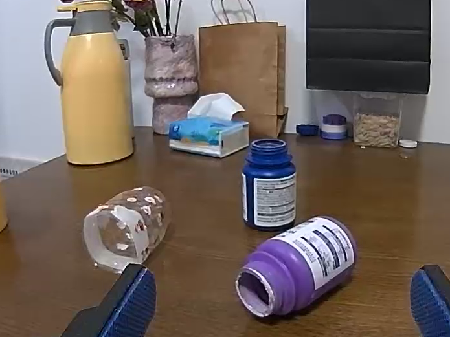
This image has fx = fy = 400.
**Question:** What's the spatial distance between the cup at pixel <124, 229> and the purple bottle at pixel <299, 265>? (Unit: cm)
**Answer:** 16.9

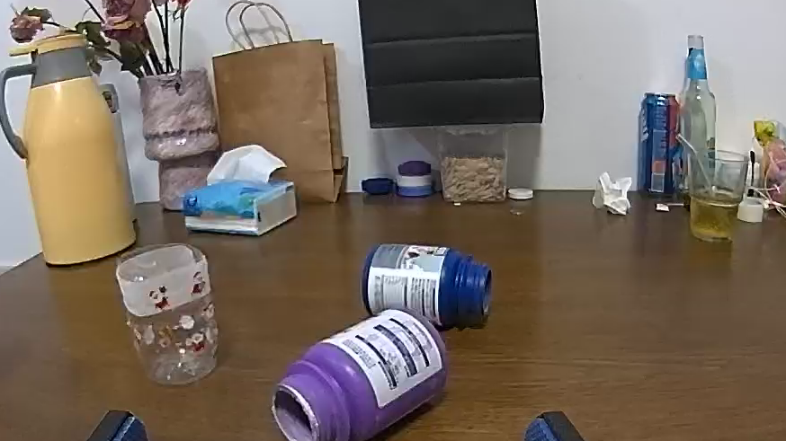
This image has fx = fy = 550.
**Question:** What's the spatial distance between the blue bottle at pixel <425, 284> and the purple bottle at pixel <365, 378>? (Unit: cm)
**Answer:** 14.6

